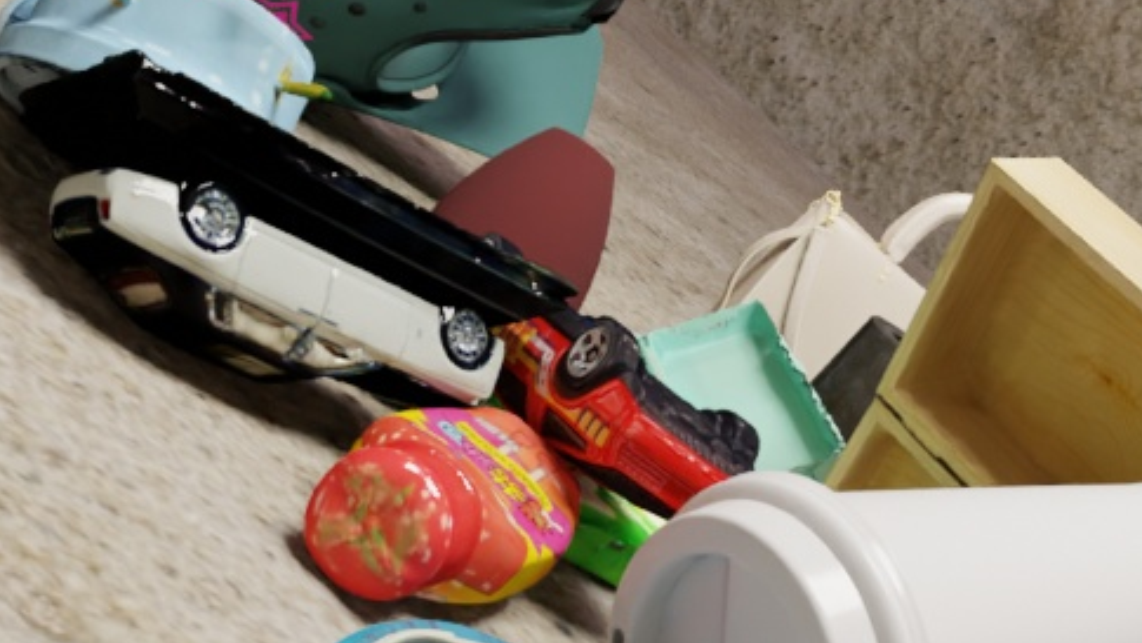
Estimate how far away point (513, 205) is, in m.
1.003
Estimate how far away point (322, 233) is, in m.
0.717
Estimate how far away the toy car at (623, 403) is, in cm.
83.8
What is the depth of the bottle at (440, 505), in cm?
72.4
